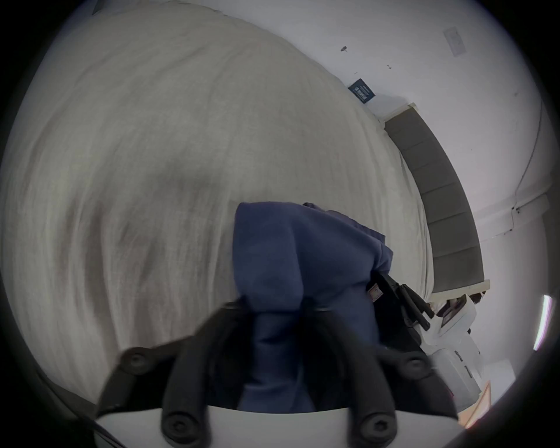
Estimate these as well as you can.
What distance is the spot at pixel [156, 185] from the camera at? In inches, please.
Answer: 3.5
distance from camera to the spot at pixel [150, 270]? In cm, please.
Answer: 7.5
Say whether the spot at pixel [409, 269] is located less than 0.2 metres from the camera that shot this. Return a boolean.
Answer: False
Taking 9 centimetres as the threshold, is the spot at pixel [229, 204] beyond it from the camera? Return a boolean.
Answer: True
